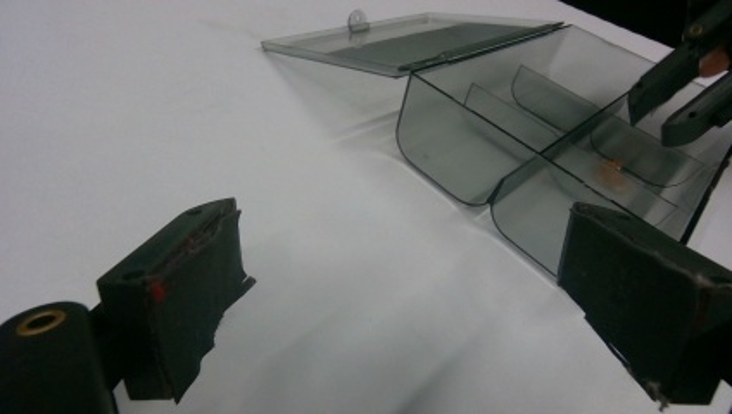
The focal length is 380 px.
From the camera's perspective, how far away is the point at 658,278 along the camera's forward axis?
0.07 metres

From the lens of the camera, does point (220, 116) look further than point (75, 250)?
Yes

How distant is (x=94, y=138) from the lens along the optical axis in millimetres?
166

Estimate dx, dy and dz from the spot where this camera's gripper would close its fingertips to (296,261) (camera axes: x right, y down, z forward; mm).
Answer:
(-36, 14, 29)

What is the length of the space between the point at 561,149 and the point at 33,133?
0.26m

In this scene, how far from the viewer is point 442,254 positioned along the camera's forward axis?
0.16 m

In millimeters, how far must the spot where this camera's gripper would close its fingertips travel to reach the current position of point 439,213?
64

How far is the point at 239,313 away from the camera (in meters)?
0.12

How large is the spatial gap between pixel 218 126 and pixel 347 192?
0.08 m

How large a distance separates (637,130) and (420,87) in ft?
0.61

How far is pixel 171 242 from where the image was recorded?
0.07m

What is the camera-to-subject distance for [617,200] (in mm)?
200

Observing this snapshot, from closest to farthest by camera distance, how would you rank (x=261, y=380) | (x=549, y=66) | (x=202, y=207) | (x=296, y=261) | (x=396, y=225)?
(x=202, y=207) < (x=261, y=380) < (x=296, y=261) < (x=396, y=225) < (x=549, y=66)

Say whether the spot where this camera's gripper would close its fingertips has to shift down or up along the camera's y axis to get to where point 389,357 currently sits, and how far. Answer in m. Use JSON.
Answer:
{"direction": "down", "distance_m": 0.043}

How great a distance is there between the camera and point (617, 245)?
2.92 inches

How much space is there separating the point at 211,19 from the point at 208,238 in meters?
0.25

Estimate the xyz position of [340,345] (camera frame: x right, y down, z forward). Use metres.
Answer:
(-0.008, 0.046, 0.122)

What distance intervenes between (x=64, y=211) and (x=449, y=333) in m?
0.15

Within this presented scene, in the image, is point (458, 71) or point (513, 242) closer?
point (513, 242)

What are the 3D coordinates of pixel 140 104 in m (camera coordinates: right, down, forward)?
(-0.114, -0.052, 0.189)

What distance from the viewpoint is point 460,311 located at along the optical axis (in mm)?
139

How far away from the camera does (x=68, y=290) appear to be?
0.389ft

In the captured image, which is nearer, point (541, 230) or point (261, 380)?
point (261, 380)

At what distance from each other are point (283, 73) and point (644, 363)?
22.6cm

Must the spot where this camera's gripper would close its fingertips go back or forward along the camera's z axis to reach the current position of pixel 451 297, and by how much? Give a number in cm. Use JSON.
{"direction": "forward", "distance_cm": 3.0}

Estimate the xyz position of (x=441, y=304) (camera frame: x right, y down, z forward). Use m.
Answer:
(0.029, 0.037, 0.139)

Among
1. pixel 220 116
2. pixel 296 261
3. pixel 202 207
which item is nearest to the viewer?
pixel 202 207
